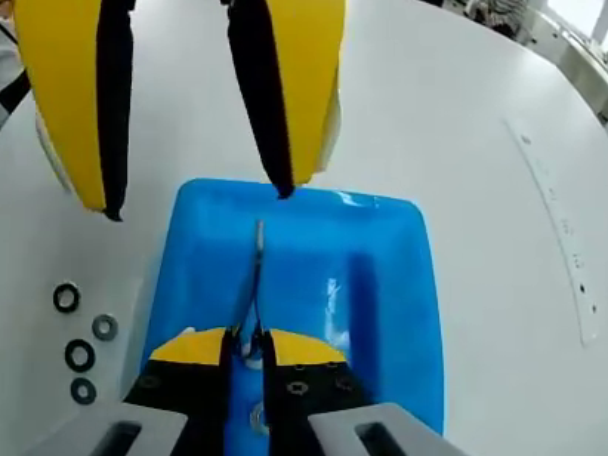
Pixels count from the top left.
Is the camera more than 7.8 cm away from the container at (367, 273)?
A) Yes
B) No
A
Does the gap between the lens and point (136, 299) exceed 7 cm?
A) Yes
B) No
A
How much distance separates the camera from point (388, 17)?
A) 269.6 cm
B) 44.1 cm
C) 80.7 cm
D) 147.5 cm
B
